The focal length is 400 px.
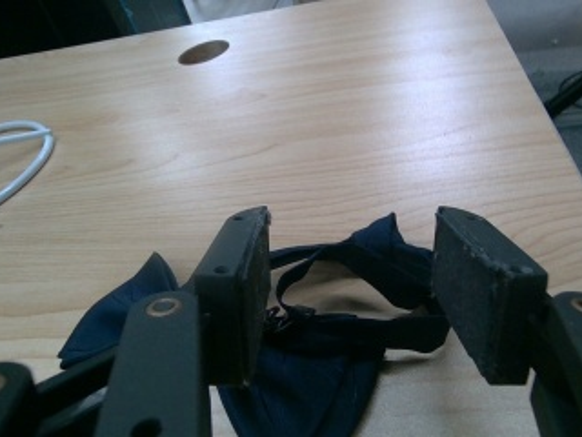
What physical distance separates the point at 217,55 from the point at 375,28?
14.2 cm

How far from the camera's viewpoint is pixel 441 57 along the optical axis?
266 millimetres

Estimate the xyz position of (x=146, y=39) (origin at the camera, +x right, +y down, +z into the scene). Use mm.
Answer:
(-157, -196, 442)

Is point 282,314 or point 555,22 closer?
point 282,314

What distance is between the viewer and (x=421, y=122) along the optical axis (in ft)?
0.721

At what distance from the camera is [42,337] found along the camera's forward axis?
0.583ft

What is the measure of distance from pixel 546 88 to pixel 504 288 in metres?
1.649

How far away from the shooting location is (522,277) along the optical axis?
68mm

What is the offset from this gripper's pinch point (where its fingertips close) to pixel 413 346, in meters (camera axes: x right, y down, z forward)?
(0.023, 0.036, 0.017)

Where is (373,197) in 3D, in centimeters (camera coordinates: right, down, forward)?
(4.0, -1.0, 18.8)

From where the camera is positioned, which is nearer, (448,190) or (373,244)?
(373,244)

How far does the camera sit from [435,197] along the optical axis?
7.02 inches

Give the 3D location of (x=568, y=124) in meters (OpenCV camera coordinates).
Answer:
(0.879, -0.297, 1.181)

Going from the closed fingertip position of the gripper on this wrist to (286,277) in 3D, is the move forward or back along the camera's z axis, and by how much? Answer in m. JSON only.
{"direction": "forward", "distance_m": 0.052}

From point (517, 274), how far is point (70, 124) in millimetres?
346

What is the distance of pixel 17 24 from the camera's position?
123.6 centimetres

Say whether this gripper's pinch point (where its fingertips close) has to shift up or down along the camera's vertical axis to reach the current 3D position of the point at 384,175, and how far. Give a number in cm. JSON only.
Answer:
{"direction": "up", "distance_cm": 2.8}

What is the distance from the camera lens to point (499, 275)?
0.228 feet

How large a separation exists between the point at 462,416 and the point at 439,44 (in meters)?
0.254

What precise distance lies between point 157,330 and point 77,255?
0.170 meters

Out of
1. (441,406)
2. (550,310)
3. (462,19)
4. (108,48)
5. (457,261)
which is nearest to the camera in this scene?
(550,310)

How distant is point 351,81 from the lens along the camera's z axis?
272 mm

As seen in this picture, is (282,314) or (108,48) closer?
(282,314)

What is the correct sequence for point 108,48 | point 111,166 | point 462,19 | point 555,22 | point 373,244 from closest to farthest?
point 373,244
point 111,166
point 462,19
point 108,48
point 555,22

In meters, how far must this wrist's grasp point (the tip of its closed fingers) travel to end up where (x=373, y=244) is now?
0.045

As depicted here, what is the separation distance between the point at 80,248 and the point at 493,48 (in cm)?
28.3

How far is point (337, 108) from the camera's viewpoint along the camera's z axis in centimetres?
25.2
